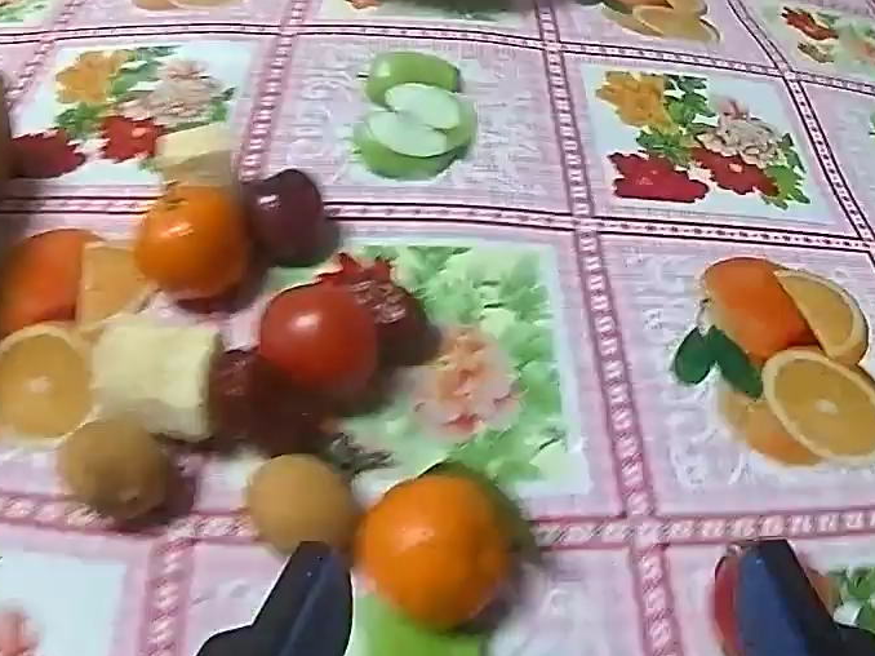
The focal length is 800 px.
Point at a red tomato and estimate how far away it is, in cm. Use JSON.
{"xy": [319, 338], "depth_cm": 20.4}
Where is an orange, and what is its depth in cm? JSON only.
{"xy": [434, 554], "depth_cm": 16.9}
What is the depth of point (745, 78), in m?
0.374
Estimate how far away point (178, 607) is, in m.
0.175
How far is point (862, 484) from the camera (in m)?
0.233
